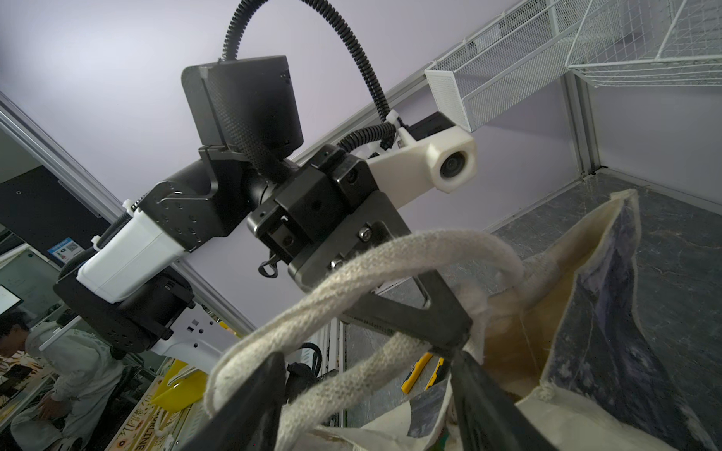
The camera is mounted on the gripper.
Identify whichever of the spot at pixel <615, 71> and the spot at pixel <639, 22> lies farther from the camera.
The spot at pixel <639, 22>.
Identify whichever of the spot at pixel <194, 425> and the spot at pixel <203, 19> lies farther from the camera.
The spot at pixel <194, 425>.
Identify whichever of the spot at pixel <284, 186> and the spot at pixel <174, 107> lies farther from the camera.
The spot at pixel <174, 107>.
